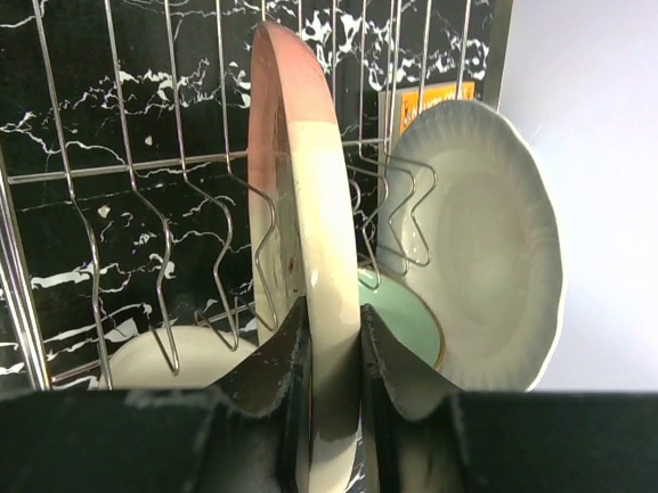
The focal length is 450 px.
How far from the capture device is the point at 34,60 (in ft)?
0.72

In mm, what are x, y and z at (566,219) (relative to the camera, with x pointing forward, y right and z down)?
(499, 271, -31)

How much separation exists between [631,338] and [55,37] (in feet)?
1.87

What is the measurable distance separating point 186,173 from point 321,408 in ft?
0.71

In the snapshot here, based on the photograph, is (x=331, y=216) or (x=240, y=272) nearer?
(x=331, y=216)

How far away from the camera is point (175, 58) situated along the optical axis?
0.27 m

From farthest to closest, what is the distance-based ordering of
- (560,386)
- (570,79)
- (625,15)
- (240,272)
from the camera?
(560,386) > (570,79) > (625,15) > (240,272)

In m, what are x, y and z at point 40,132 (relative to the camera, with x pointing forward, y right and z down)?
(0.229, -0.146, -0.058)

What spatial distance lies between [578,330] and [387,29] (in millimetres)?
403

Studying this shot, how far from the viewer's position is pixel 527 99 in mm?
497

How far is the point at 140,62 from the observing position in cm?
25.2

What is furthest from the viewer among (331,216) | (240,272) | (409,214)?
(409,214)

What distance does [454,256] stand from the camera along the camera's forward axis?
32.7cm

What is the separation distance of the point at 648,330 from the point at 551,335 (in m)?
0.33

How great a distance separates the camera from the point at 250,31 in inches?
11.56

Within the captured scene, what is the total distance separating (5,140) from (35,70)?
38mm

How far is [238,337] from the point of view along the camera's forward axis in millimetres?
341

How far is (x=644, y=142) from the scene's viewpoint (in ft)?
1.39

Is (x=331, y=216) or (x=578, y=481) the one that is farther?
(x=331, y=216)

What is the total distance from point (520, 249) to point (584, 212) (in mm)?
286

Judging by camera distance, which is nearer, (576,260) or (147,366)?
(147,366)

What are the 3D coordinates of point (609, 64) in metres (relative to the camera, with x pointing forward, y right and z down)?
(0.430, 0.277, -0.180)

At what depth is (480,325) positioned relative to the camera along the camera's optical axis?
11.48 inches
